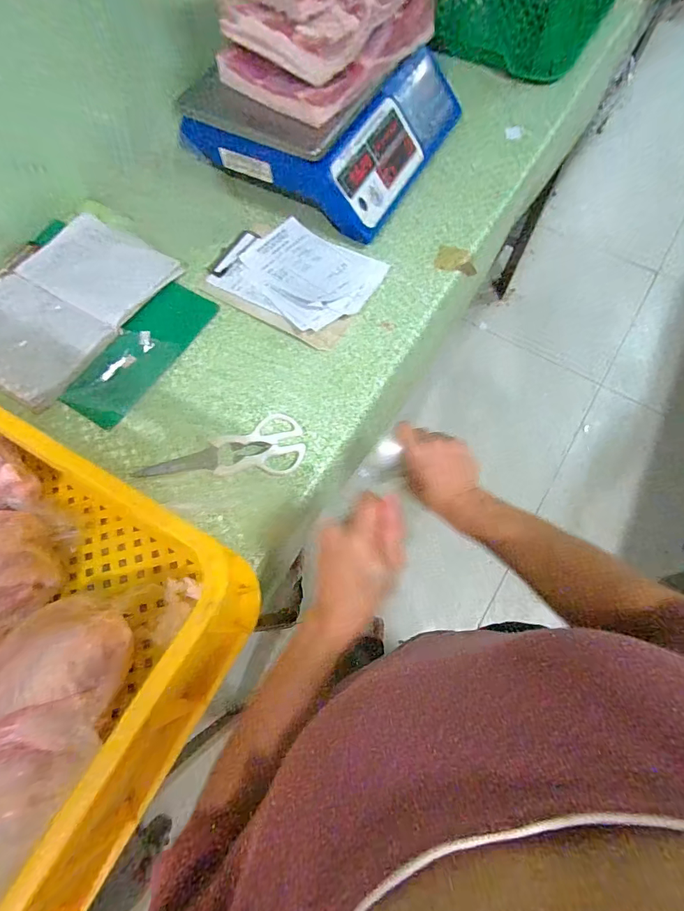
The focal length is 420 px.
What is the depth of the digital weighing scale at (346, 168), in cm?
63.9
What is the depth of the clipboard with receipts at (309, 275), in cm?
59.6
